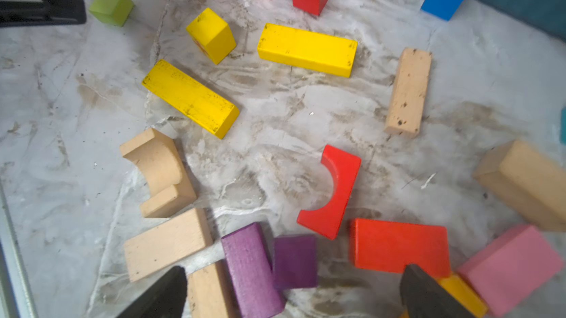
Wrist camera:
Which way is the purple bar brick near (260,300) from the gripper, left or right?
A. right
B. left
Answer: B. left
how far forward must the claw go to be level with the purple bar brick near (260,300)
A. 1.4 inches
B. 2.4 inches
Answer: A. 1.4 inches
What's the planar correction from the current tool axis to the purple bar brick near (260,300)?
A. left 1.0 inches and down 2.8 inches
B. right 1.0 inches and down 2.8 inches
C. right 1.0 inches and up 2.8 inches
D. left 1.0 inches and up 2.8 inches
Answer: A. left 1.0 inches and down 2.8 inches
